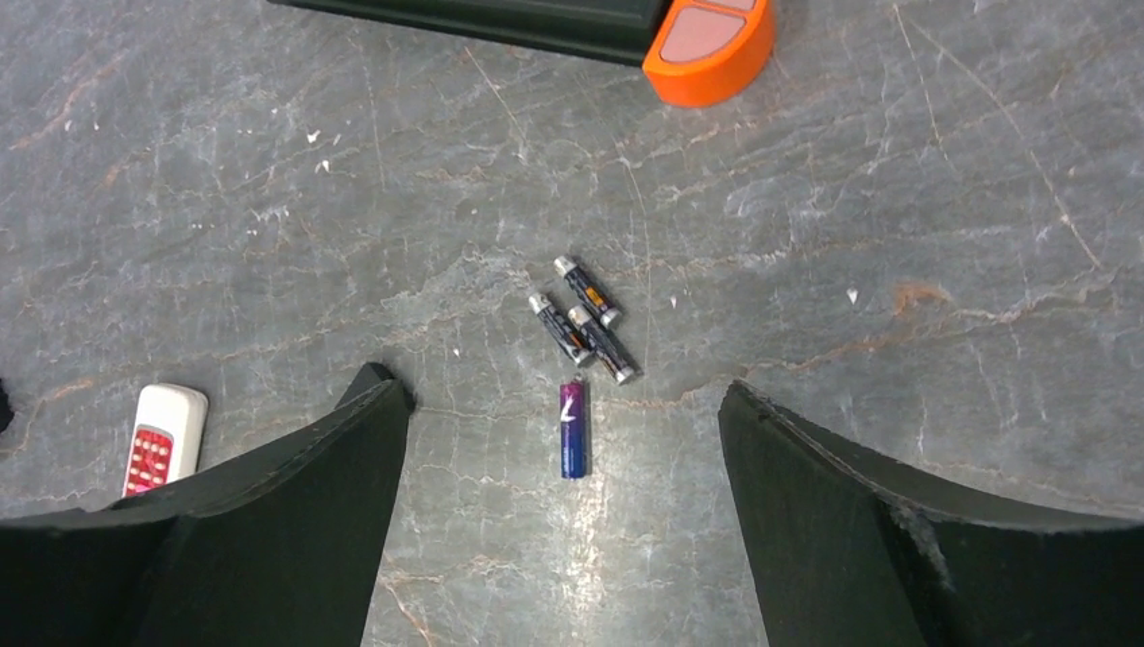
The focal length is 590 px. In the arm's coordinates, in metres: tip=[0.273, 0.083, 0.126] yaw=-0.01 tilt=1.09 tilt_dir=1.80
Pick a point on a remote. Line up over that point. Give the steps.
Remote: pixel (173, 405)
Spot straight below the gripper: (679, 398)
Offset right in the image ≈ -0.333 m
Offset up in the image ≈ 0.000 m
Image right, in the arm's axes = (cos(yaw), sin(yaw)) = (cos(-0.01), sin(-0.01)) = (1.000, -0.010)
Image up, in the arm's axes = (-sin(yaw), cos(yaw)) = (0.010, 1.000)
Move = offset right × image right + offset up × image up = -0.333 × (1.000, -0.010) + 0.000 × (0.010, 1.000) = (-0.333, 0.003) m
Goal = tip + move = (0.273, 0.083) + (-0.333, 0.003) = (-0.060, 0.086) m
Distance to move = √((-0.333)² + 0.003²) = 0.333 m
Lined up already (within 0.02 m)? 0.333 ≥ 0.02, so no
